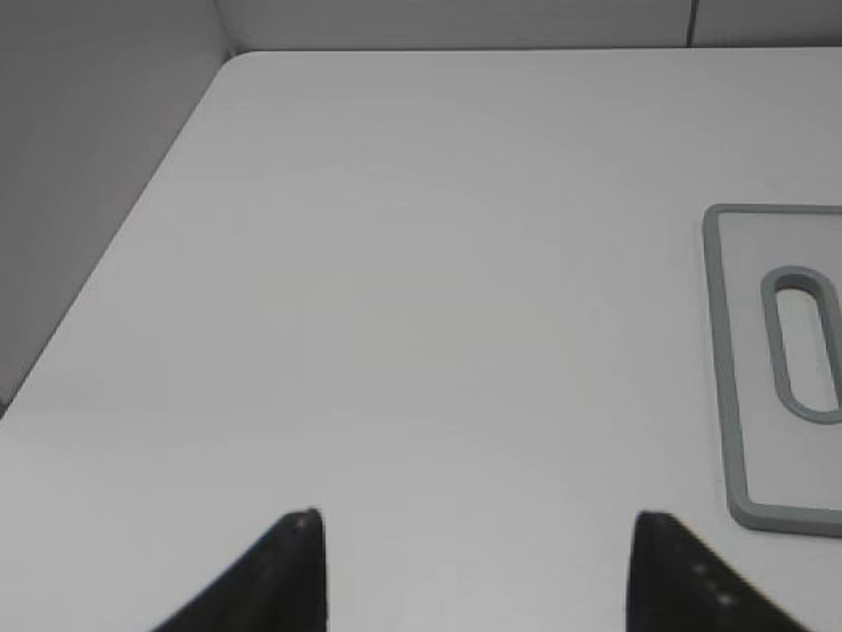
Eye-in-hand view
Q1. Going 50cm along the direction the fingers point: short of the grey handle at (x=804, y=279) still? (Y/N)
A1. N

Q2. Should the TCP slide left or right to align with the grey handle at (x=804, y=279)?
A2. right

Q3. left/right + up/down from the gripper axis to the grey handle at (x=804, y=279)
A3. right 19.4cm, down 4.4cm

